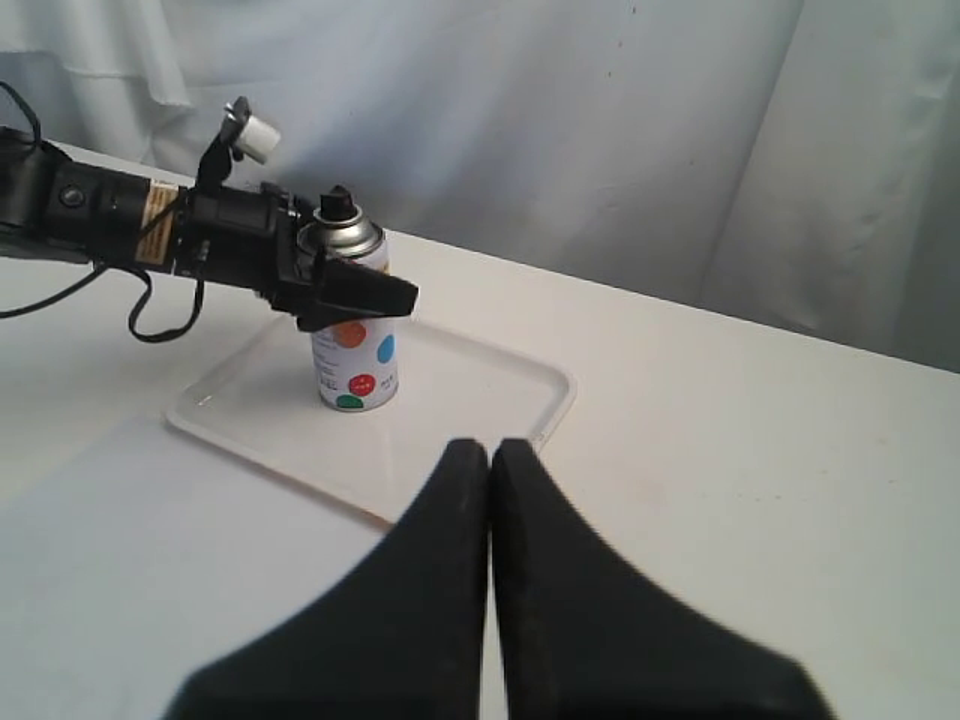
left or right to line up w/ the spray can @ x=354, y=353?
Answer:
left
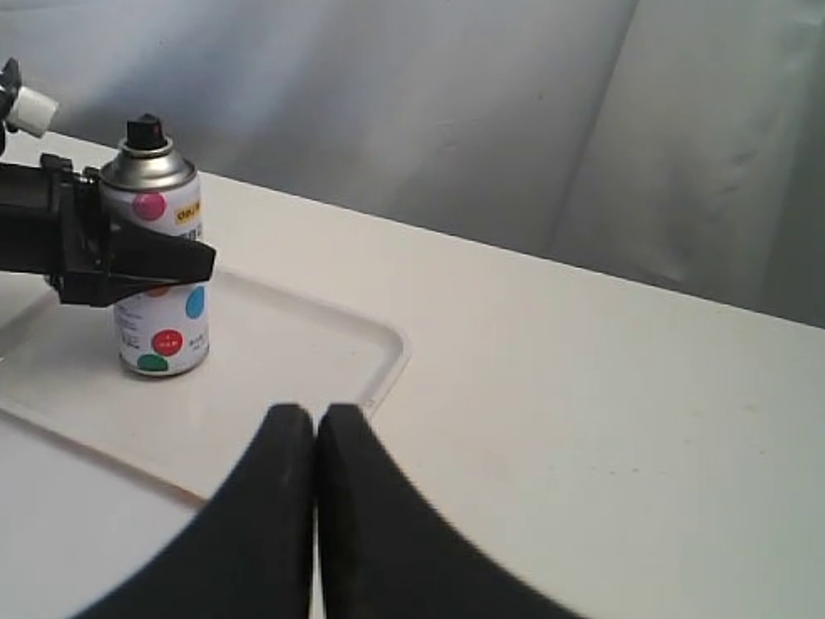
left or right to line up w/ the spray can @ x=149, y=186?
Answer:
left
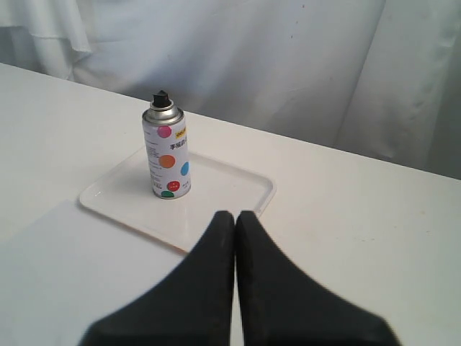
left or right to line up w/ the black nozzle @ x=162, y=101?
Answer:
left
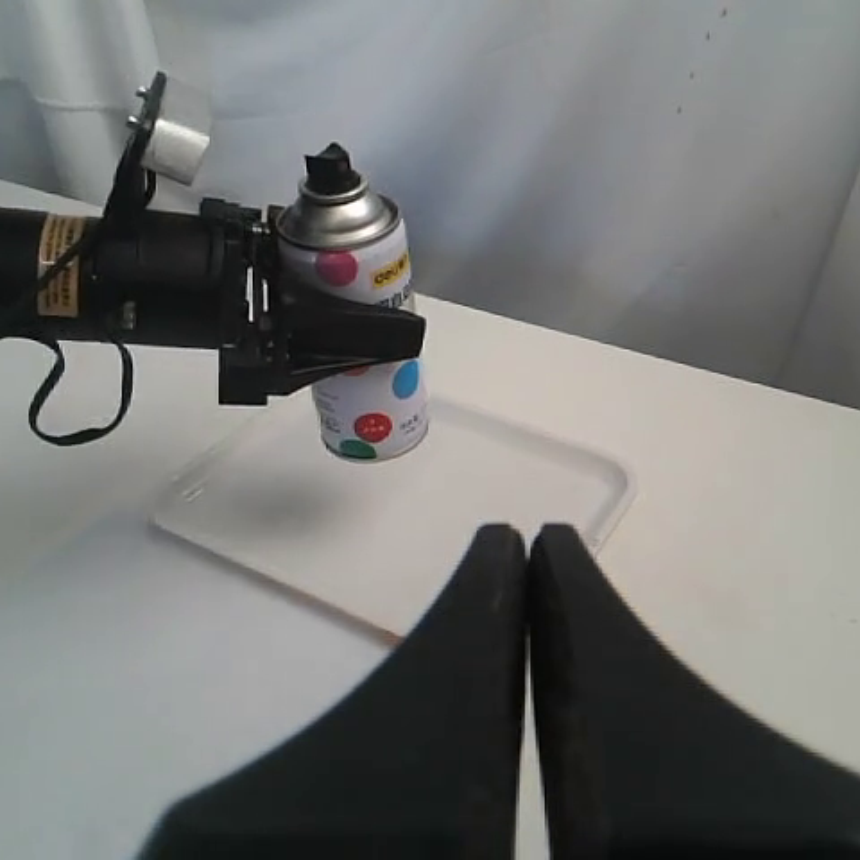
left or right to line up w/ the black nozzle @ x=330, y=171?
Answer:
left
